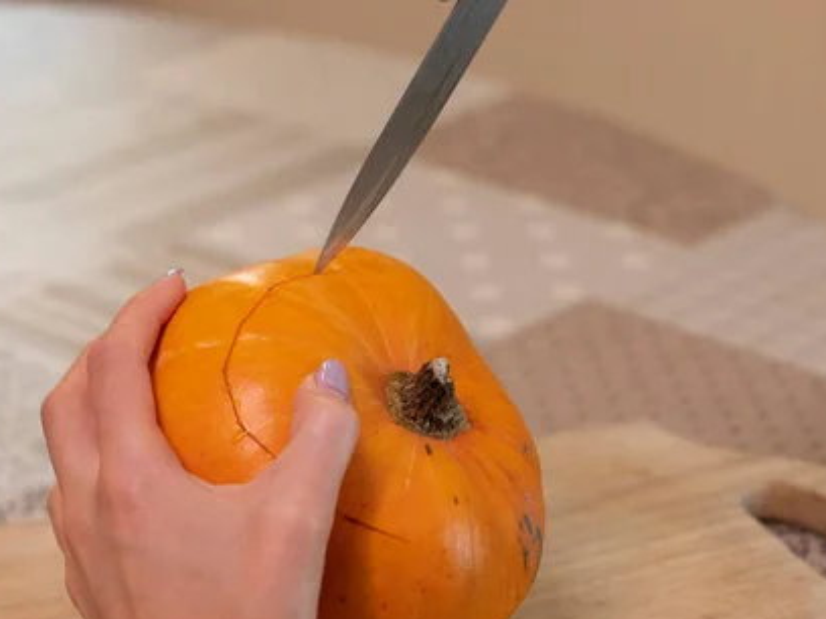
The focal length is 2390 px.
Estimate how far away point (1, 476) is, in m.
1.044
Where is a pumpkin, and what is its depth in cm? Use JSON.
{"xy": [399, 474], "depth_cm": 81.9}
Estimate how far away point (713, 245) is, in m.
1.269
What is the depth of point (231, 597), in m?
0.776
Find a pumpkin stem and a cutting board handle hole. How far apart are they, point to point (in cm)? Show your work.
Pumpkin stem: at (426, 401), depth ~ 83.5 cm
Cutting board handle hole: at (820, 533), depth ~ 102.9 cm
Offset across the image ~ 18.0 cm
Depth offset = 102.9 - 83.5 = 19.4 cm
Straight-line distance = sqrt(offset across the image**2 + depth offset**2) = sqrt(18.0**2 + 19.4**2) = 26.5 cm
